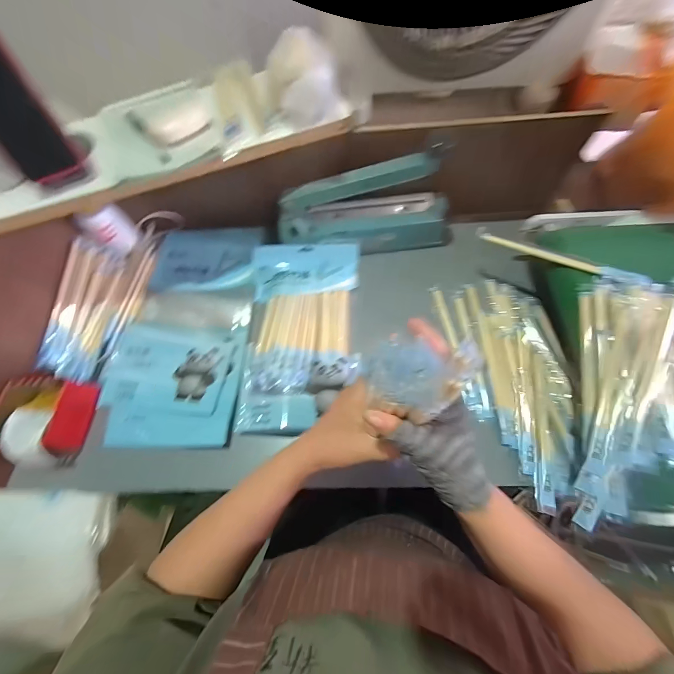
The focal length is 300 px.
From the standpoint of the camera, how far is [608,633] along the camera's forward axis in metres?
0.222

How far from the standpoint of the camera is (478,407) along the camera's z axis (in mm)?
438

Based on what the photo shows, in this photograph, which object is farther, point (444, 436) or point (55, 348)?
point (55, 348)

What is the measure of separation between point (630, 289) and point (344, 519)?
545mm

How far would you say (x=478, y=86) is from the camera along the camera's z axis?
0.484 metres

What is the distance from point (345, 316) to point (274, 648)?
1.293 ft

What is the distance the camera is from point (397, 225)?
54.8 centimetres

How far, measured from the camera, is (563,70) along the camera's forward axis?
453 mm

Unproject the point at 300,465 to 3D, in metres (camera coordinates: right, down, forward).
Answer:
(-0.038, 0.133, 0.311)

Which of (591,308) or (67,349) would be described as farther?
(67,349)

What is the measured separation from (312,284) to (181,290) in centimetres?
25.3

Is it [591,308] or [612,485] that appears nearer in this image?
[612,485]

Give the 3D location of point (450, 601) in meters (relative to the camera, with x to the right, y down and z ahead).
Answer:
(0.083, 0.192, 0.218)

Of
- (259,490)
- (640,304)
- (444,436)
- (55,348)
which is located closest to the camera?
(444,436)

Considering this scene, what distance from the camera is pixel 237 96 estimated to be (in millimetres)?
470

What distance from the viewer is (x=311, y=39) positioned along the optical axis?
1.353ft

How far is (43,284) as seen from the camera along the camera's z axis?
0.569 metres

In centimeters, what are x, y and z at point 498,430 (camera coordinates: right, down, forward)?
(22.4, 13.0, 41.6)

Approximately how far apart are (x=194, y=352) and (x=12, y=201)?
1.042ft

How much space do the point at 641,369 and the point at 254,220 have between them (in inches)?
27.88

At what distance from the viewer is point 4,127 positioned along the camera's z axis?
37.0cm

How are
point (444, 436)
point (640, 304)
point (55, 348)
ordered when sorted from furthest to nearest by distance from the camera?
point (55, 348)
point (640, 304)
point (444, 436)

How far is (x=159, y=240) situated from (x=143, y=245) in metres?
0.032
